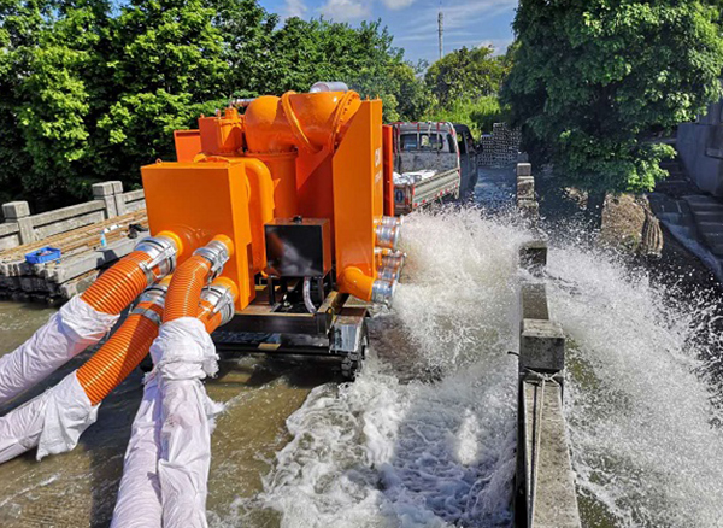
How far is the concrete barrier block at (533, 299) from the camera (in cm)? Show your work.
Opposite edges: (534, 282), (534, 319)
True size ≈ 32.8 cm
Size in the image = 319 - 282 = 37 px
Focal length ≈ 520 px
Distance = focal length × true size / size in the image = 520 × 32.8 / 37 = 461.0 cm
